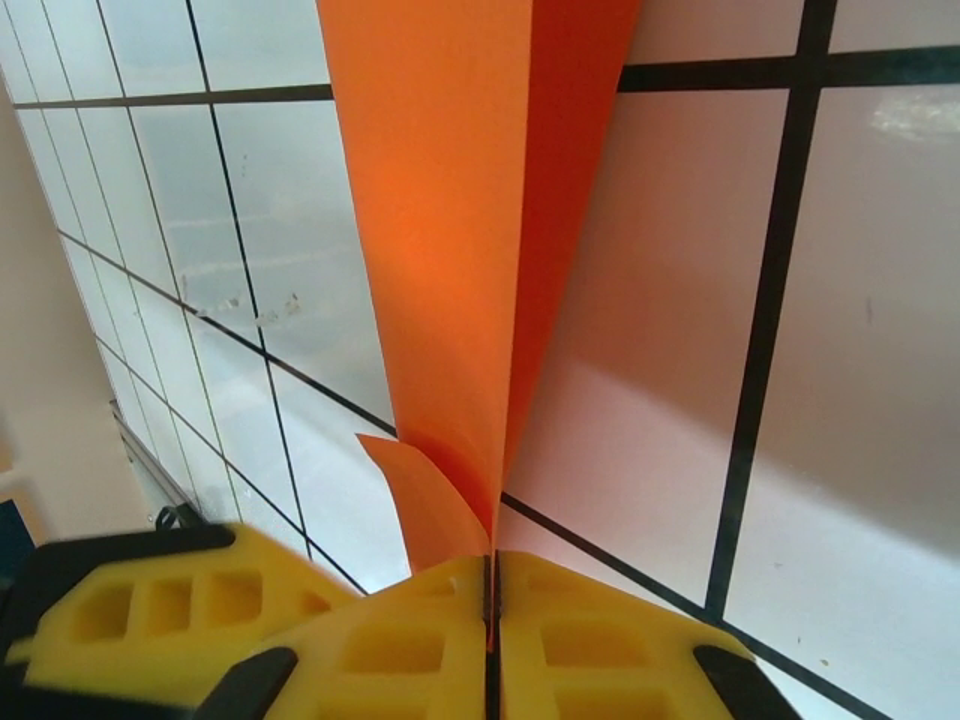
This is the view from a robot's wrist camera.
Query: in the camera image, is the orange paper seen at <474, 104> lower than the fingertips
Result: No.
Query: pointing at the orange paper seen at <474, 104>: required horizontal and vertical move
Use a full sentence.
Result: Getting the TCP in line with the orange paper seen at <474, 104> takes 0.003 m to the left and 0.067 m up.
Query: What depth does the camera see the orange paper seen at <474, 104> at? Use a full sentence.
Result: The image puts the orange paper seen at <474, 104> at a depth of 0.108 m.
